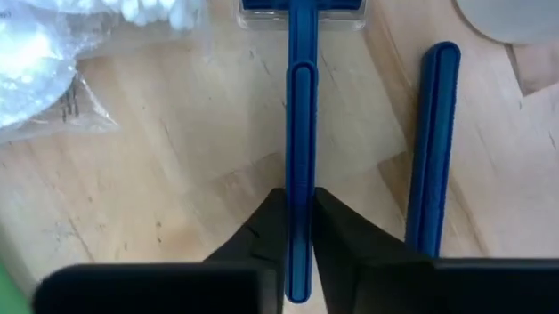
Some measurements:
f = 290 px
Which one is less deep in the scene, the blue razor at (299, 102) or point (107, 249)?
the blue razor at (299, 102)
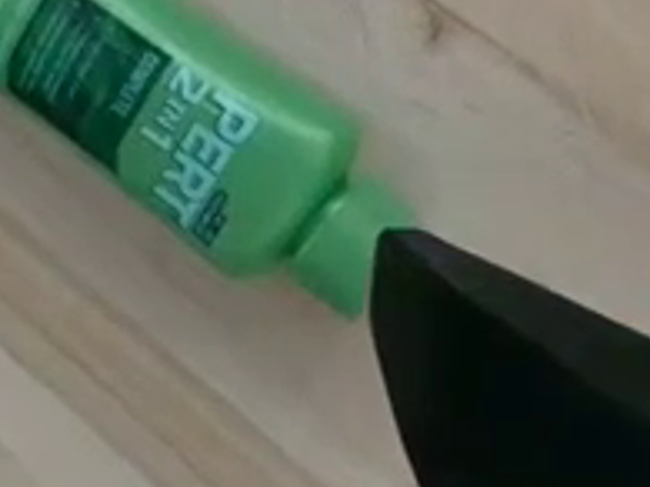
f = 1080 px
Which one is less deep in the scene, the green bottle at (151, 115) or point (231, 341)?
the green bottle at (151, 115)
